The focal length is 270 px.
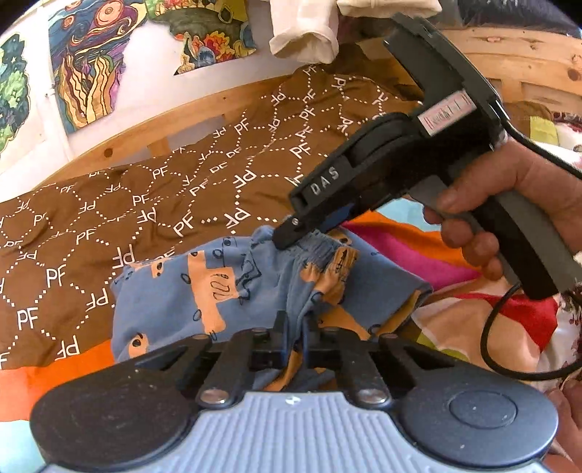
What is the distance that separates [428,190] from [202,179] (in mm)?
346

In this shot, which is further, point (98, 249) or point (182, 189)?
point (182, 189)

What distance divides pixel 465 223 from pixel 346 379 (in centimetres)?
11.0

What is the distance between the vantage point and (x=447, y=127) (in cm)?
9.4

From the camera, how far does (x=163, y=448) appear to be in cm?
3.8

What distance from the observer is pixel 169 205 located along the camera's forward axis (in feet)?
1.128

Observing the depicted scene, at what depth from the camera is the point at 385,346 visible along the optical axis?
81 millimetres

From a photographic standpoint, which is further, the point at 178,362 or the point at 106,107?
the point at 106,107

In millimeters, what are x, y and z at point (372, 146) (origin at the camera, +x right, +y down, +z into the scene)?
(36, -46, 111)

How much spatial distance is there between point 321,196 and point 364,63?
1.798ft

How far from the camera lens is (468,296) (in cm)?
15.6

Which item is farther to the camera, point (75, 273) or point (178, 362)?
point (75, 273)

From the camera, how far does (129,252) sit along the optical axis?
29.9cm

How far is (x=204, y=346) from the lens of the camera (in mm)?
83

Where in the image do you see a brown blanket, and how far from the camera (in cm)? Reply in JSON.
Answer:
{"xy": [120, 207], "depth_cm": 37.4}

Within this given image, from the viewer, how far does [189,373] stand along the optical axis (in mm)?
70

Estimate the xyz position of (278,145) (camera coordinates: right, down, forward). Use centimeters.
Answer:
(-2.4, -16.0, 39.5)

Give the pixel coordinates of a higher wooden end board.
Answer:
[524,62]

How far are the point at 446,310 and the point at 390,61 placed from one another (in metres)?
0.652
